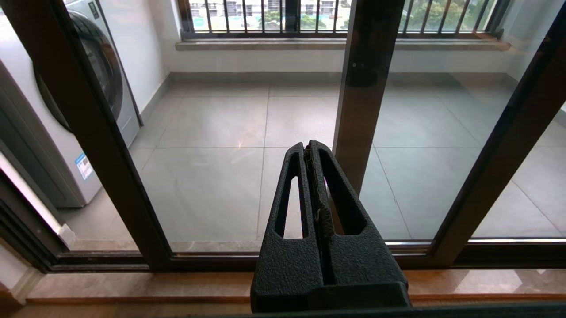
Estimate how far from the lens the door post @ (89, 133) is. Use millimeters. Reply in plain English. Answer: The estimated depth of the door post @ (89, 133) from the camera is 600 mm.
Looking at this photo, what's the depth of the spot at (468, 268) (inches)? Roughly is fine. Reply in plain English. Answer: The spot at (468, 268) has a depth from the camera of 36 in.
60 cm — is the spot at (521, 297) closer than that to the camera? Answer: no
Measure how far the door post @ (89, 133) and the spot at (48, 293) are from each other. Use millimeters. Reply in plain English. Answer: As the crow flies, the door post @ (89, 133) to the spot at (48, 293) is 678 mm.
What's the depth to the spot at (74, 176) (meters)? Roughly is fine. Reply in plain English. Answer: The spot at (74, 176) sits 1.05 m from the camera.
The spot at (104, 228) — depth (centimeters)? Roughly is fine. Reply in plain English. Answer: The spot at (104, 228) appears at a camera distance of 111 cm.
